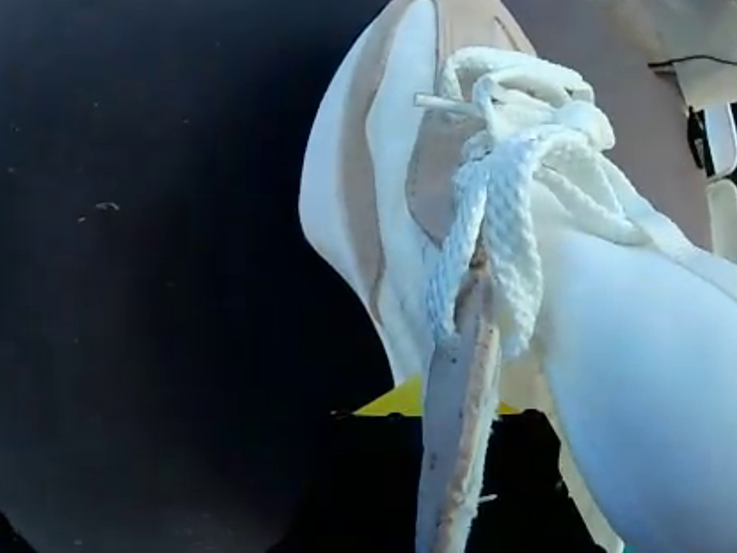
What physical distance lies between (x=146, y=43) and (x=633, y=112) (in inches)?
19.04

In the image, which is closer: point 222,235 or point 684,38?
point 222,235

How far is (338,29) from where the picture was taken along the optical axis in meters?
0.169

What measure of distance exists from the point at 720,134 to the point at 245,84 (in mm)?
1743

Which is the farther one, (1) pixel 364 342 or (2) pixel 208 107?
(1) pixel 364 342

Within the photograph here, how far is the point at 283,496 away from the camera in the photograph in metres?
0.153

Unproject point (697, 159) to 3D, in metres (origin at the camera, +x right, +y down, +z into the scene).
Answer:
(0.615, -0.209, 0.482)

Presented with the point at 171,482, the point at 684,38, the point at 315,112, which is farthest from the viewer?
the point at 684,38

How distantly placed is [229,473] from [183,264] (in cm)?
9.2

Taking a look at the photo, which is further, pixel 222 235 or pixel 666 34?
pixel 666 34

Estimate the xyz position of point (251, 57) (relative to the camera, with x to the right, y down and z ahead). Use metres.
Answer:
(-0.060, -0.099, 0.149)

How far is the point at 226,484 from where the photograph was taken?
142 mm

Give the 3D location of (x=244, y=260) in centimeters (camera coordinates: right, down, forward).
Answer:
(-5.2, -0.6, 15.1)

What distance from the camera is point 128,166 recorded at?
0.128 m

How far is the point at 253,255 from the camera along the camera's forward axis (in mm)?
153

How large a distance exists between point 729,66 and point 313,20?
87.0 cm

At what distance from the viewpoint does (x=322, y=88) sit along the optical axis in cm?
16.6

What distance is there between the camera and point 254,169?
15.3 centimetres

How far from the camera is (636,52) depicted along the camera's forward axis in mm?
375

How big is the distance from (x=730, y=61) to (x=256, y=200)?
3.012ft

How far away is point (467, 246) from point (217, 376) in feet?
0.387

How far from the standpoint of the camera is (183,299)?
139 millimetres

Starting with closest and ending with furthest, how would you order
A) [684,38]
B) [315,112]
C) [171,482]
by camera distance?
[171,482]
[315,112]
[684,38]
